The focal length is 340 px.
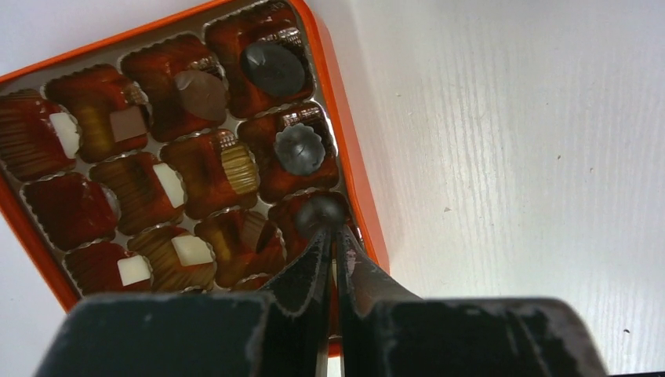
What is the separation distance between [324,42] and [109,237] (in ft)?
0.536

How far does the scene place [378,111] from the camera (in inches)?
7.71

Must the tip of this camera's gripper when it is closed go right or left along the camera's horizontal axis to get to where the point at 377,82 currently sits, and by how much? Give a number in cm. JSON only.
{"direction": "right", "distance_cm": 2.4}

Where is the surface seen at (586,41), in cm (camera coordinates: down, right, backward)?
(-7.7, 12.9, -17.4)

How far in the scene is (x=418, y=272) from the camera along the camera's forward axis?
0.229 m

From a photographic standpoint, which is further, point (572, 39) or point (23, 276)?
point (23, 276)

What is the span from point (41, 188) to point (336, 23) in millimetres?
181

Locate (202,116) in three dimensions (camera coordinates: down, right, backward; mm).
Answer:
(-36, -67, -167)

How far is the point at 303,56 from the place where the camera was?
154 millimetres

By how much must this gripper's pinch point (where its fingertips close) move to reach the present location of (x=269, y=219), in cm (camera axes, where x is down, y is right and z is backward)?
(-0.3, -3.3, -2.5)

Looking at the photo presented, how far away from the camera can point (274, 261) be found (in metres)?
0.190

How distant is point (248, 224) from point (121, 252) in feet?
0.279

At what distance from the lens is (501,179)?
20.2cm

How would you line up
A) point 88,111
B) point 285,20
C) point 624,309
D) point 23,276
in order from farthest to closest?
point 23,276, point 624,309, point 88,111, point 285,20

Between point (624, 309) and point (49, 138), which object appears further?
point (624, 309)

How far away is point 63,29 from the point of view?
0.196 meters

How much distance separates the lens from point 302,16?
130 mm

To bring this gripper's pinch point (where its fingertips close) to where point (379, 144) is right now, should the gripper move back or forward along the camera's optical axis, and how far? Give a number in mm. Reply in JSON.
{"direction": "forward", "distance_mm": 53}

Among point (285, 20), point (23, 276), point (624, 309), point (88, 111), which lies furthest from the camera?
point (23, 276)

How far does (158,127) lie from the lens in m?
0.166

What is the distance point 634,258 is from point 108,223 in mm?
322

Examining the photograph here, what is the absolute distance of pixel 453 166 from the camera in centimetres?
20.2

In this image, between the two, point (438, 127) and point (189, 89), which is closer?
point (189, 89)

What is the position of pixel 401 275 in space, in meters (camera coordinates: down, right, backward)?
(0.058, 0.044, -0.231)

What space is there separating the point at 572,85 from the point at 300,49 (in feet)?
0.483

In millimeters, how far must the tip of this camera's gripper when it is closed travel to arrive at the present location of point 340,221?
20

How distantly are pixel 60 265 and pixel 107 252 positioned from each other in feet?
0.074
